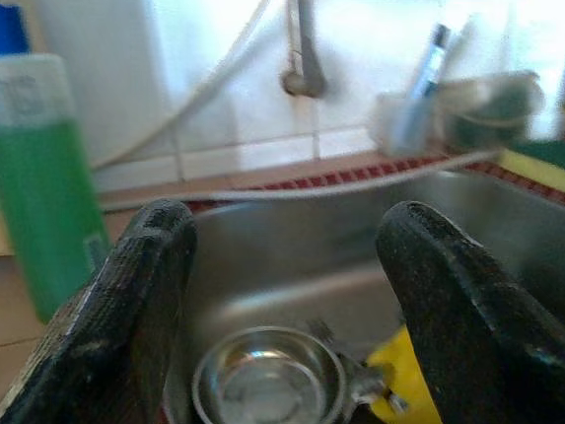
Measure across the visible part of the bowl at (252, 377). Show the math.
True span ≈ 14.3 cm
Edge pixels: (193, 377), (345, 377)
Span in pixels = 345 − 193 = 152 px
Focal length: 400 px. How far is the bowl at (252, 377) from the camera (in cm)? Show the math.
Depth = focal length × true span ÷ span in pixels = 400 × 14.3 ÷ 152 = 37.6 cm
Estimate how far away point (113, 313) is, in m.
0.060
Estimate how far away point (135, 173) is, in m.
0.492
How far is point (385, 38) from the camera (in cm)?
51.9
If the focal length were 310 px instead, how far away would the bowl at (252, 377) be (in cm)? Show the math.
Depth = focal length × true span ÷ span in pixels = 310 × 14.3 ÷ 152 = 29.2 cm
